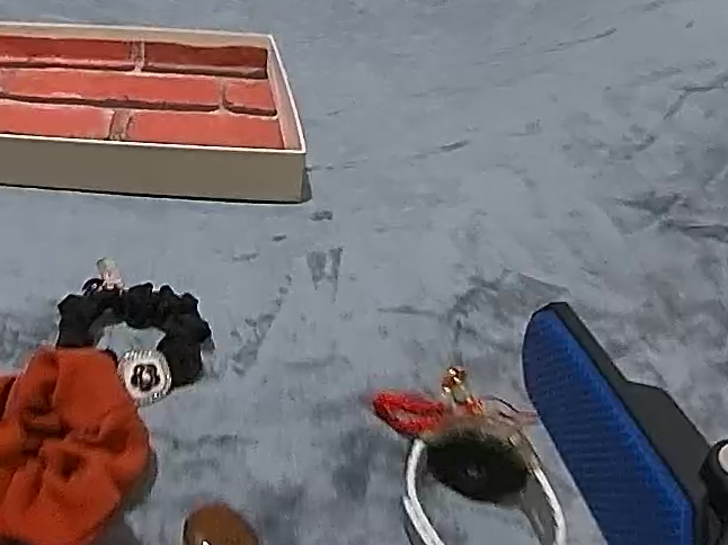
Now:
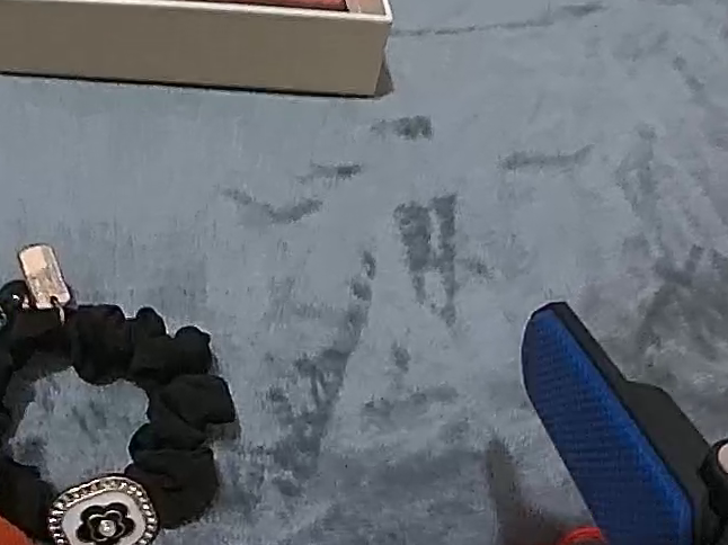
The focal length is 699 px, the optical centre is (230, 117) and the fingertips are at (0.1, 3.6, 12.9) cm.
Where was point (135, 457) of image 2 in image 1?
[160, 350]
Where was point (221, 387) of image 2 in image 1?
[205, 323]
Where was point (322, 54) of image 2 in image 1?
[266, 175]
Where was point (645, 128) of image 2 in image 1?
[479, 210]
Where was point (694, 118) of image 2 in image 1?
[523, 202]
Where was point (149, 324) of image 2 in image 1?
[167, 292]
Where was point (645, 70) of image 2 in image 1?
[491, 176]
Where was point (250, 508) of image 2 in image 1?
[220, 379]
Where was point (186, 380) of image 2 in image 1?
[187, 315]
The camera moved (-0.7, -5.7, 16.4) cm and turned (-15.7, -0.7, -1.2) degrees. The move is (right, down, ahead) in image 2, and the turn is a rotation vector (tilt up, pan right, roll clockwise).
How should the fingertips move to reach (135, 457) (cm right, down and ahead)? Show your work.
In image 1: (160, 350)
Lens distortion: large, but it mostly cancels out here
Corrected for the turn = (160, 350) rotated by (15.7, 0.7, 1.2) degrees = (169, 149)
Disparity in y = 149 - 457 = -308 px
Pixels from centre = 149 - 117 = 32 px
Depth = (focal length * move down - pixels from centre * move ahead) / disparity = (699 * (-5.7) - 32 * 16.4) / (-308) = (-3984.3 - 524.8) / (-308) = -4509.1 / (-308) = 14.6 cm
Right of the camera: about -2.2 cm
Down from the camera: about 7.8 cm
Offset = (right, down, depth) - fingertips = (-2.2, 7.8, 14.6) - (0.1, 3.6, 12.9) = (-2.3, 4.2, 1.7) cm
If I closed now, would that point be between the fingertips? no
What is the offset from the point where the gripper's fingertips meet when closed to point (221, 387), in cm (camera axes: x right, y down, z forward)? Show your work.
In image 1: (205, 323)
Lens distortion: small
Corrected for the turn = (205, 323) rotated by (15.7, 0.7, 1.2) degrees = (212, 125)
Disparity in y = 125 - 387 = -262 px
Pixels from centre = 125 - 117 = 8 px
Depth = (focal length * move down - pixels from centre * move ahead) / disparity = (699 * (-5.7) - 8 * 16.4) / (-262) = (-3984.3 - 131.2) / (-262) = -4115.5 / (-262) = 15.7 cm
Right of the camera: about -0.2 cm
Down from the camera: about 6.4 cm
Offset = (right, down, depth) - fingertips = (-0.2, 6.4, 15.7) - (0.1, 3.6, 12.9) = (-0.3, 2.8, 2.8) cm
If I closed now, would that point be between the fingertips? no
